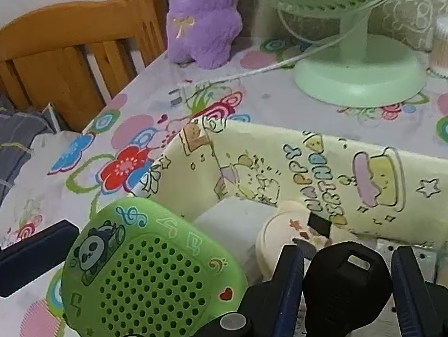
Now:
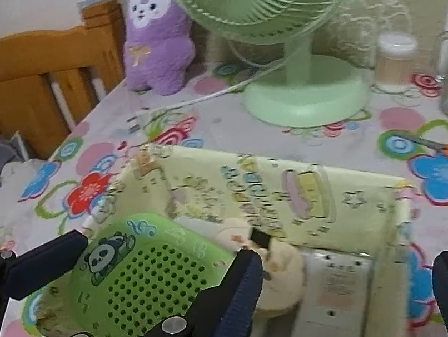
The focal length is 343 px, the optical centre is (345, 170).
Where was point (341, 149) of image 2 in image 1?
[399, 132]
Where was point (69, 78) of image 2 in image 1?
[106, 50]
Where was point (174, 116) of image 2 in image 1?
[220, 90]
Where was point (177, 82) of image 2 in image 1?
[222, 55]
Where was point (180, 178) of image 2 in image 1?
[232, 155]
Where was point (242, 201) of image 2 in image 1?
[302, 183]
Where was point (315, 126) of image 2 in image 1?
[372, 107]
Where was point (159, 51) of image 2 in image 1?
[205, 22]
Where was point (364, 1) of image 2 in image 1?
out of view
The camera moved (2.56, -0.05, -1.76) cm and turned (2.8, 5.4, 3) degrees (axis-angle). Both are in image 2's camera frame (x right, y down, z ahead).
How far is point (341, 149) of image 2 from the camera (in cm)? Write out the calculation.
In image 1: (399, 132)
Lens distortion: small
With the camera's turn undone = (399, 132) rotated by (-2.8, -5.4, -3) degrees = (365, 147)
Parallax in x = 365 - 341 = 24 px
Pixels from centre = 365 - 345 = 20 px
Depth = (focal length · move right - pixels from centre · move ahead) / parallax = (343 · 2.56 - 20 · (-1.76)) / 24 = (878.08 - (-35.2)) / 24 = 913.28 / 24 = 38.1 cm
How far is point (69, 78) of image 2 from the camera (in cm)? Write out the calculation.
In image 1: (106, 50)
Lens distortion: too large to triangulate
Estimated depth ≈ 54.0 cm
